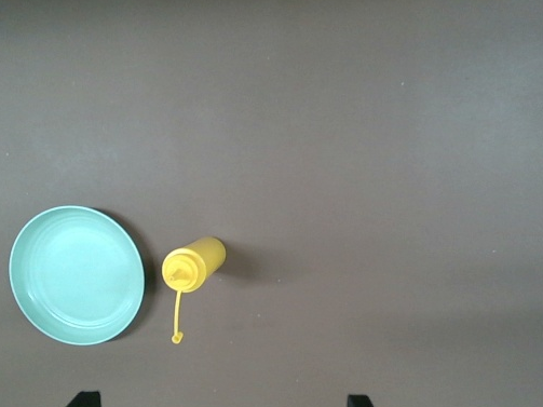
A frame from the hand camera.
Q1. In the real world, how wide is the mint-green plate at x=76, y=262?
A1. 19.6 centimetres

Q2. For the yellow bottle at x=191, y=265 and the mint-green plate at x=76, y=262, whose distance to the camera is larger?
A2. Farther: the mint-green plate

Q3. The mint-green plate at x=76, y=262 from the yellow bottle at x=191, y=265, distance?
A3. Around 25.0 centimetres, point to point.

